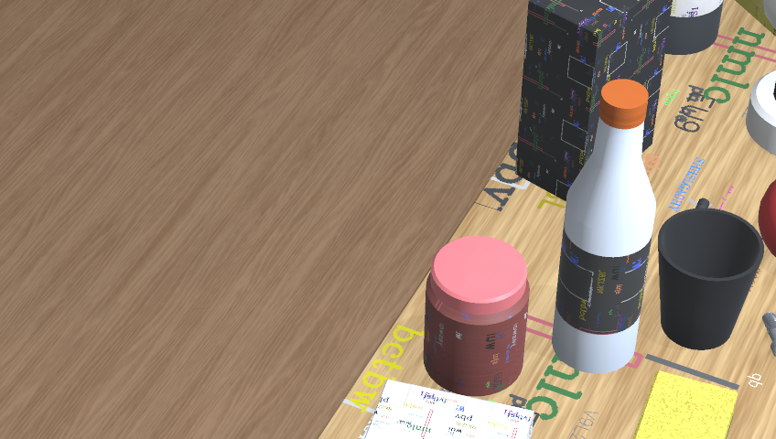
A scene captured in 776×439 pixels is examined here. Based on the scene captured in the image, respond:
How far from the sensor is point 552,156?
4.813ft

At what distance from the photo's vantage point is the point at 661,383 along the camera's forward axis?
131.0 centimetres

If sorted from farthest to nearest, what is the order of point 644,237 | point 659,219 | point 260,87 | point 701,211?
1. point 260,87
2. point 659,219
3. point 701,211
4. point 644,237

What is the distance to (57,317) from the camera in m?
2.49

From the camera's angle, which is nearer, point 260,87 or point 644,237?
point 644,237

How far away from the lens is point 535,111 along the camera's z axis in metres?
1.45

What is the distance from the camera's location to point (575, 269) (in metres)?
1.30

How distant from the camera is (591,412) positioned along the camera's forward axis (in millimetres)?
1327

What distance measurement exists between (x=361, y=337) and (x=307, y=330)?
7.1cm

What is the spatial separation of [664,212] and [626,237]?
0.22 m

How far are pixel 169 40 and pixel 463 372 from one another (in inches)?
66.86

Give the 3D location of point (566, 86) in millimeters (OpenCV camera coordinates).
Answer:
(132, -98, 1414)

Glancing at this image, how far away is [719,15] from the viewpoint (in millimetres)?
1619

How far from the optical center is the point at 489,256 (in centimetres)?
129.9

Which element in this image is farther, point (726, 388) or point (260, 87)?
point (260, 87)

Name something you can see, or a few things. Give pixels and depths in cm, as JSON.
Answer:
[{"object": "cup", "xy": [711, 254], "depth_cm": 138.1}, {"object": "jar", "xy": [476, 315], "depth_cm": 128.0}]

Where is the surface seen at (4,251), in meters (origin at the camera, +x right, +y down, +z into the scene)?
(-0.518, 0.044, 2.580)

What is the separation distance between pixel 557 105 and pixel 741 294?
0.21 metres
